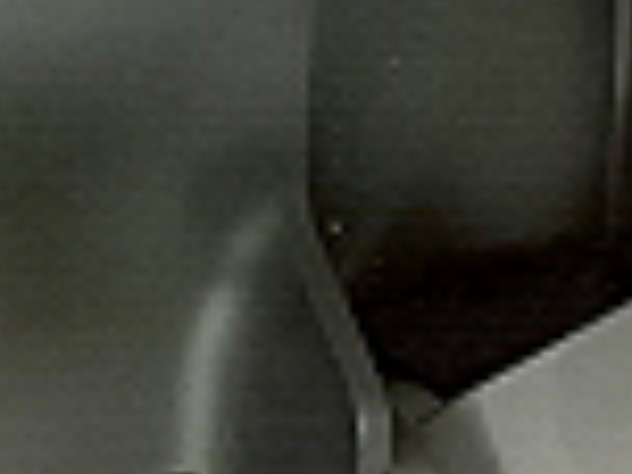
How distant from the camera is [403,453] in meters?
0.217

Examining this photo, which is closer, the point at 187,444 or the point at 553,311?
the point at 187,444

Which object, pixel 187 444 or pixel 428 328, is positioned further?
pixel 428 328

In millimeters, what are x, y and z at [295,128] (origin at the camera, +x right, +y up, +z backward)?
(-6, 31, -216)

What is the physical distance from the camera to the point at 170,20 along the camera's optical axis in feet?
0.615

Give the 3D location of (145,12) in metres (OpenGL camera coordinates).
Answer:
(-0.043, 0.056, -0.183)

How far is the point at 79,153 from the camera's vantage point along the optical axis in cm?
18.5

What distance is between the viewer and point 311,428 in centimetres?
21.1

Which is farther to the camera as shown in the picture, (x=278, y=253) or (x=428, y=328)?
(x=428, y=328)

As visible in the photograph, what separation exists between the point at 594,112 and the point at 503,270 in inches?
3.15

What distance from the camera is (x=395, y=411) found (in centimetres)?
22.5

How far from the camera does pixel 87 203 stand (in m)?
0.190

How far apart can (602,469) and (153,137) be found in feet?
0.458

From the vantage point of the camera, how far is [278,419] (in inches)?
8.51

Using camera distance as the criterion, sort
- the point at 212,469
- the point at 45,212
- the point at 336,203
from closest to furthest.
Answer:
the point at 45,212
the point at 212,469
the point at 336,203

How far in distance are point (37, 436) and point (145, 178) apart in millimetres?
75

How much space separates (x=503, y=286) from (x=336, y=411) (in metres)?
0.129

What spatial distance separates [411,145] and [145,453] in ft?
0.478

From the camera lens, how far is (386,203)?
0.282m

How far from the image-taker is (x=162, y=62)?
0.190m

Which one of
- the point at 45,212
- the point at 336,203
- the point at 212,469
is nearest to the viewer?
the point at 45,212

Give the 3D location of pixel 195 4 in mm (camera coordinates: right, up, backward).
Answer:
(-31, 60, -190)
